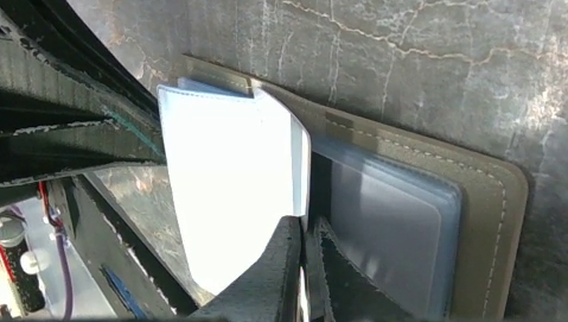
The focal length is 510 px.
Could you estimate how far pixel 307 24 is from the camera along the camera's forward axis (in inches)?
5.77

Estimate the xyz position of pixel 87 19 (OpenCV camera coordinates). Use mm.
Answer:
(-113, -82, 303)

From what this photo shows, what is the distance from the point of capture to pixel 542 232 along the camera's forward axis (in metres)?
0.105

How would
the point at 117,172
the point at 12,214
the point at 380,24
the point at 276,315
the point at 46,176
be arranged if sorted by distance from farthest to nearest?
the point at 12,214 → the point at 117,172 → the point at 46,176 → the point at 380,24 → the point at 276,315

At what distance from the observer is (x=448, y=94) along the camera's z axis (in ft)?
0.374

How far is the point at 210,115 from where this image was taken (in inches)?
7.24

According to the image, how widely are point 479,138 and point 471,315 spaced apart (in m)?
0.048

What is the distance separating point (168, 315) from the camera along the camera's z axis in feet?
1.154

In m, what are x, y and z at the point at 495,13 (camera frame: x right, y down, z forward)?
(0.042, -0.029, 0.100)

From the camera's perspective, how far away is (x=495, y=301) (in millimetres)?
120

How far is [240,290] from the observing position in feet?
0.296

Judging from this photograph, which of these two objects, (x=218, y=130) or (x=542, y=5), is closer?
(x=542, y=5)

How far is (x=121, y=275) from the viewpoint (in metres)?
0.422

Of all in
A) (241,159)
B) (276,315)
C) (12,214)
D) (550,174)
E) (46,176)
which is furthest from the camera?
(12,214)

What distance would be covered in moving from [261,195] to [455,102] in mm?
83

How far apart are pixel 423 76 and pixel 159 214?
22.1cm

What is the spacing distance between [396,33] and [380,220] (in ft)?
0.164

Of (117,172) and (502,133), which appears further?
(117,172)

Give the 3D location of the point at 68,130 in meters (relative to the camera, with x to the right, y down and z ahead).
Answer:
(-0.082, -0.012, 0.200)

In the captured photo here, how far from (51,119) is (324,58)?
108mm

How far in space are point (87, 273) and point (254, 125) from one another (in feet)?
1.402

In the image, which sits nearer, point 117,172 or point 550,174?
point 550,174

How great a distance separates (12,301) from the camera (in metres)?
1.422
